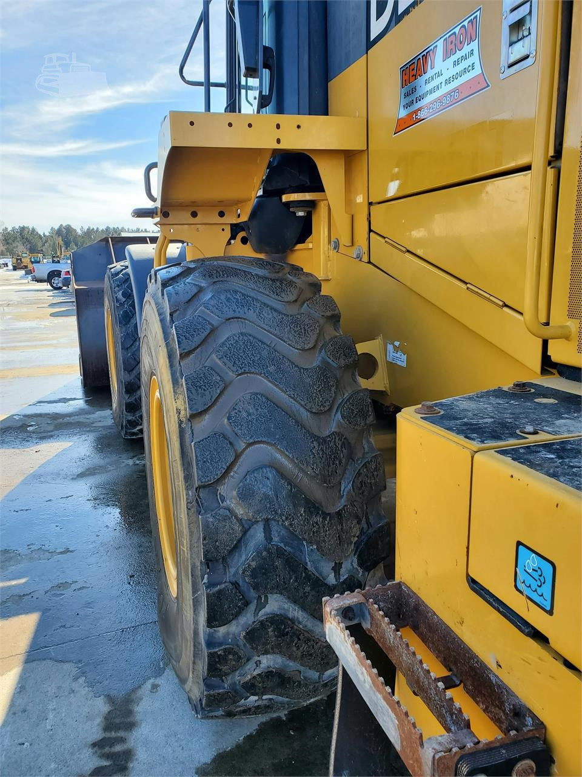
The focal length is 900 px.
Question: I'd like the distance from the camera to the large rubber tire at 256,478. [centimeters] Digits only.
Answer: 254.2

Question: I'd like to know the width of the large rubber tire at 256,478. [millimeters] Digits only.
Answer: 688

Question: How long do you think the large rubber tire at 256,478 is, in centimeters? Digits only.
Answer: 132.1

